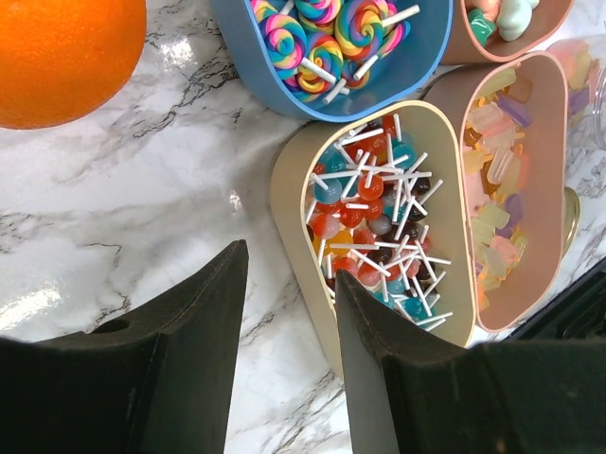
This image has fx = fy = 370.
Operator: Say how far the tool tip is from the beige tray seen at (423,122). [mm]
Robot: Around 116 millimeters.
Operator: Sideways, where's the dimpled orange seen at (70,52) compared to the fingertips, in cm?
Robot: 5.4 centimeters to the left.
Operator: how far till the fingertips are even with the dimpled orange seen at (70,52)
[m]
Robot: Around 0.014 meters.
